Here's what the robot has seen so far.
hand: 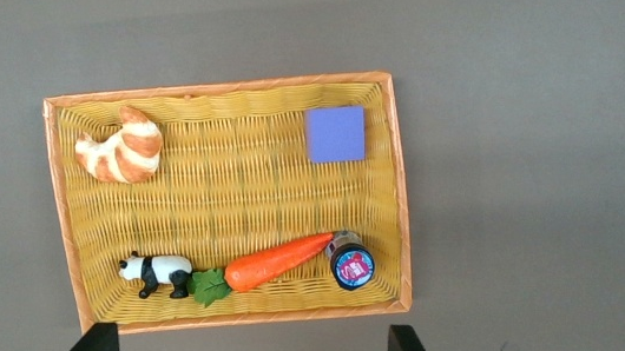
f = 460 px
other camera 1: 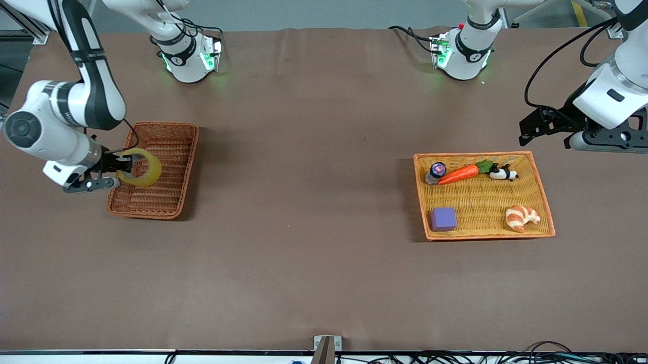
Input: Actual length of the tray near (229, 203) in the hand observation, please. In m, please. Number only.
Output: 0.399
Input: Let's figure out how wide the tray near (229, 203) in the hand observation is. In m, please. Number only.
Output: 0.278
